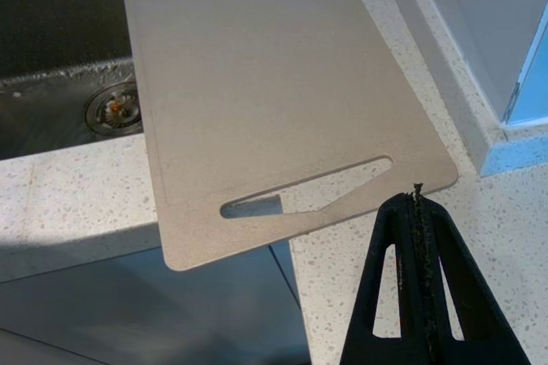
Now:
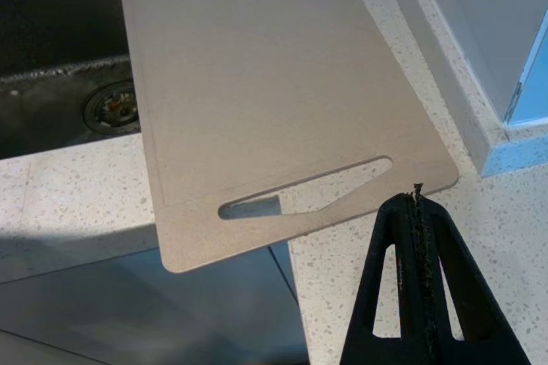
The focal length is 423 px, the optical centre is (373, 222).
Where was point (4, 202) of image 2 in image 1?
[8, 202]
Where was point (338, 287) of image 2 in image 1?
[339, 285]
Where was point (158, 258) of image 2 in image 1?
[160, 256]
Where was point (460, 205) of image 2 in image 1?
[459, 204]
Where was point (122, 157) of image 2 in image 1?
[124, 157]
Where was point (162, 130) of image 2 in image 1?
[165, 130]
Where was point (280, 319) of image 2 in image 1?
[280, 320]
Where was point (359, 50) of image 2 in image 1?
[359, 52]
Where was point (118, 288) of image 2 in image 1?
[120, 287]
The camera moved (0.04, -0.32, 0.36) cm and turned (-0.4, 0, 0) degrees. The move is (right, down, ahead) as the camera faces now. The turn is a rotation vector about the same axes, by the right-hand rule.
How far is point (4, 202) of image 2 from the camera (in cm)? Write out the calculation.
In image 1: (8, 202)
Lens distortion: too large to triangulate
Estimated depth: about 35.4 cm
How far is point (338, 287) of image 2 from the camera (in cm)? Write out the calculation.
In image 1: (339, 285)
Lens distortion: small
Without the rotation = (339, 285) rotated by (0.4, 0, 0) degrees = (339, 282)
Disparity in y = 282 - 287 = -5 px, too small to triangulate
Estimated depth: about 31.8 cm
